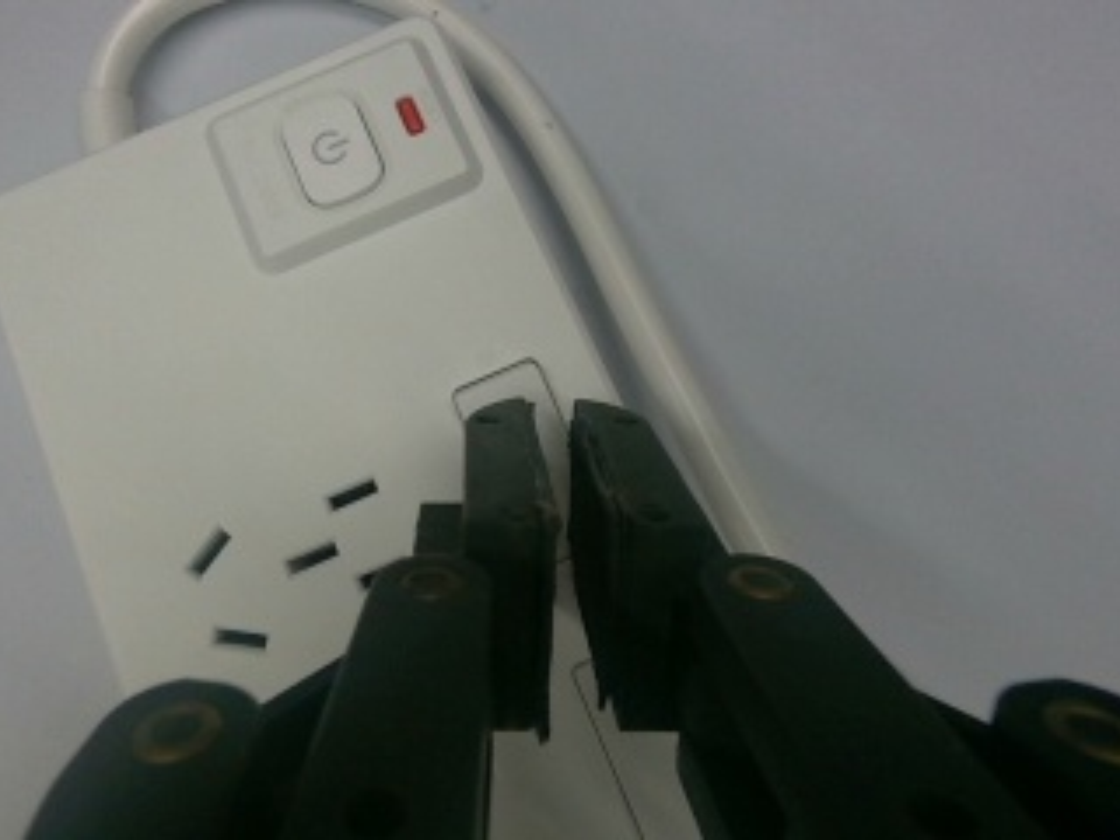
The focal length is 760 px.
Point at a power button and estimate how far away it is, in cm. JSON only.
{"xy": [327, 134], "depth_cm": 12.0}
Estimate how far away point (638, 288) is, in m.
0.132
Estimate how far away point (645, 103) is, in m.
0.148
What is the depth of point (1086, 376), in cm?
13.3
